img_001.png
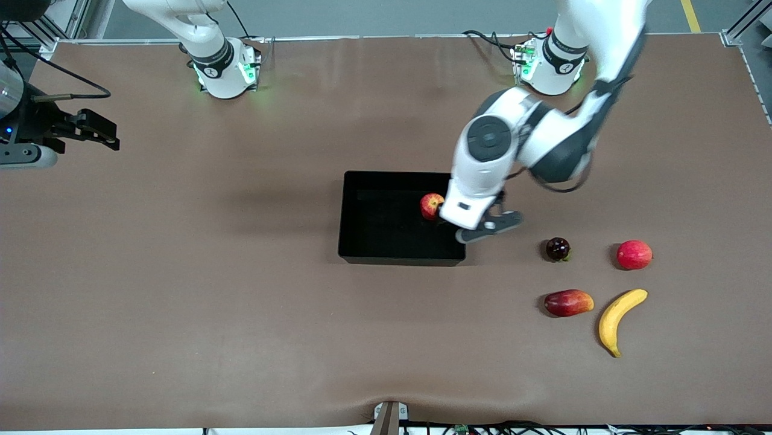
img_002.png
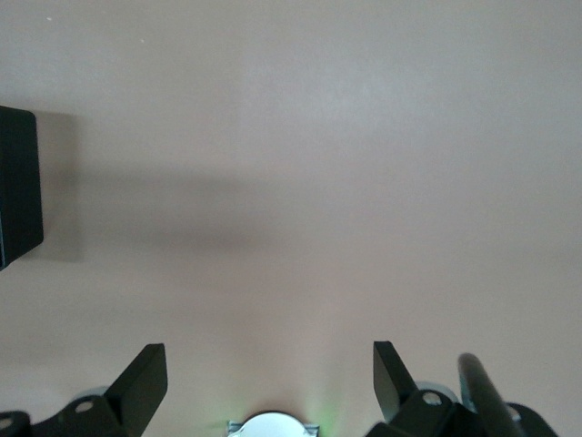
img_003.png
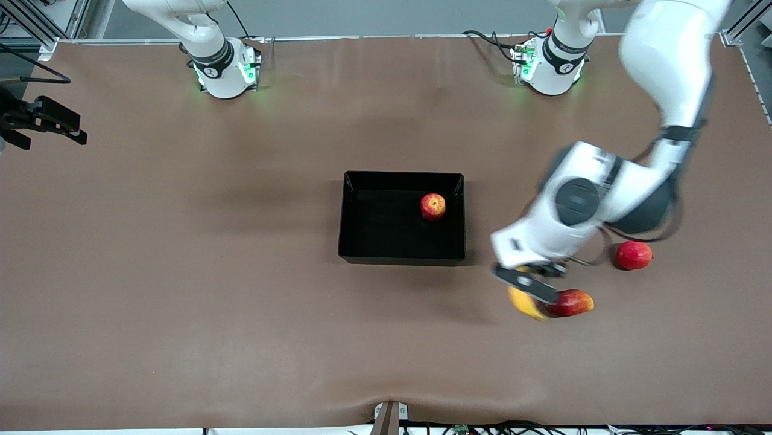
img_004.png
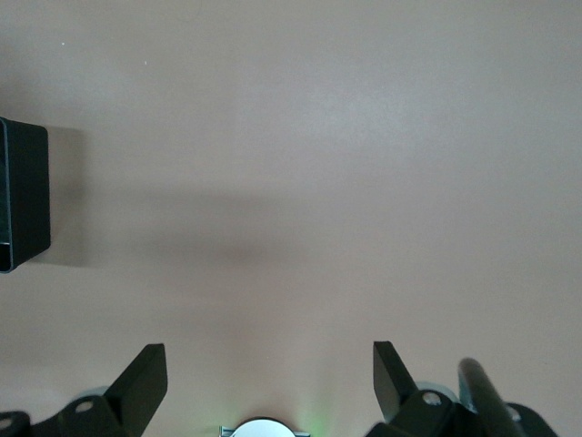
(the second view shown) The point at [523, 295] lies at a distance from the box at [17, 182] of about 88.4 cm.
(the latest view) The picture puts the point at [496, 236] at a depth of 64.0 cm.
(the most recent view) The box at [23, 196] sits 55.8 cm from the camera.
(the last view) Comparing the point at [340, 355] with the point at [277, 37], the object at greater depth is the point at [340, 355].
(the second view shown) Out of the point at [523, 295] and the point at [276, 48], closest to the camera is the point at [276, 48].
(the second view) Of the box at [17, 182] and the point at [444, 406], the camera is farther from the box at [17, 182].
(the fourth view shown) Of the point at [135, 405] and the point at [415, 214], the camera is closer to the point at [135, 405].
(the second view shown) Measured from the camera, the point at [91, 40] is 54.1 cm away.
